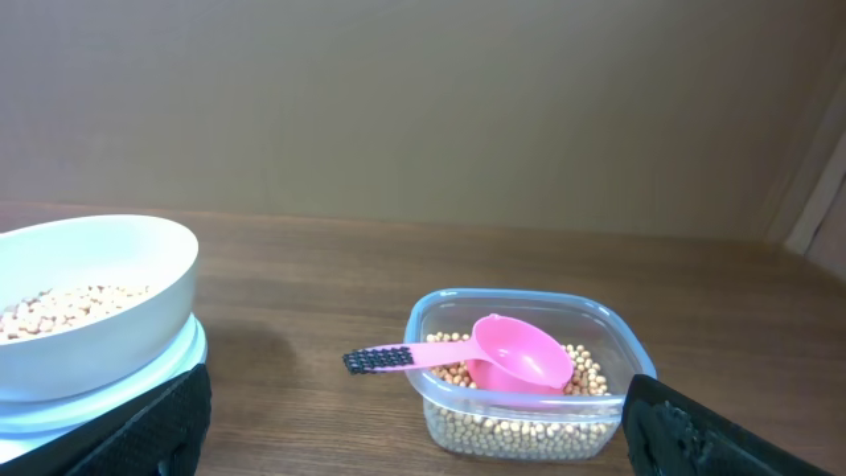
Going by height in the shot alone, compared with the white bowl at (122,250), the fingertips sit lower.
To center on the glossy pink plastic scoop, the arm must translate right.
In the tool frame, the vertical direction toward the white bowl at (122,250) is down.
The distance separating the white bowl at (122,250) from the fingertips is 36.9 cm.
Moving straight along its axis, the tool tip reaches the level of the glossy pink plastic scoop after 19.6 cm.
